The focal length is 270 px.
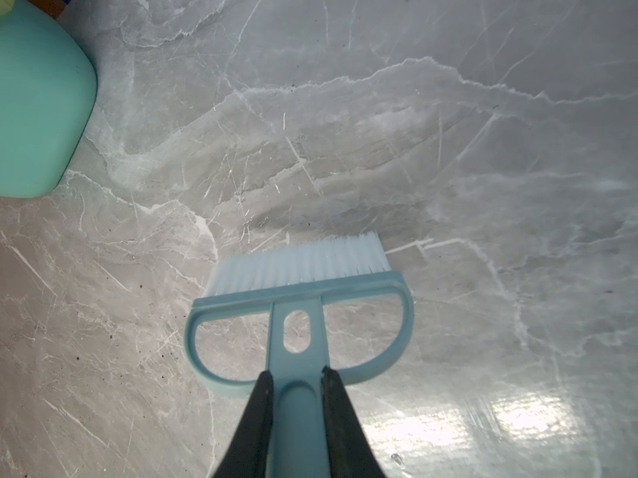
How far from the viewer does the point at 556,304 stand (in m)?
0.144

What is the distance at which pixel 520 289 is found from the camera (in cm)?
14.9

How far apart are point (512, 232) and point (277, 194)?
14.5cm

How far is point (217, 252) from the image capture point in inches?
8.50

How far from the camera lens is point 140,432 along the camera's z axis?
240 mm

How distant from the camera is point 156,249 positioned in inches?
9.45

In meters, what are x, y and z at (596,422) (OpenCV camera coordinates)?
(0.129, 0.080, 0.139)

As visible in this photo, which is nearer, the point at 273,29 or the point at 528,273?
the point at 528,273

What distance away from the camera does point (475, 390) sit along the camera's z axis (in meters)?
0.155

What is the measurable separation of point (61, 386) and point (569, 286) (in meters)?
0.455

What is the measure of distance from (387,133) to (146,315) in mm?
252

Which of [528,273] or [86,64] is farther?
[86,64]

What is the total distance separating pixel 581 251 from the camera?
141 mm

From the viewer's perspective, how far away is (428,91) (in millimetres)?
166

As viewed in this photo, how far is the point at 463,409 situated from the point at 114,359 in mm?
299

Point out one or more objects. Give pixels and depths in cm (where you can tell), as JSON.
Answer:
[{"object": "blue brush", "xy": [298, 306], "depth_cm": 11.7}, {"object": "white bristles", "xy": [302, 261]}]

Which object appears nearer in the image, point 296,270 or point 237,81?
point 296,270

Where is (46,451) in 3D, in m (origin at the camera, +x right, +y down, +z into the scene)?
(-0.314, 0.228, 0.290)
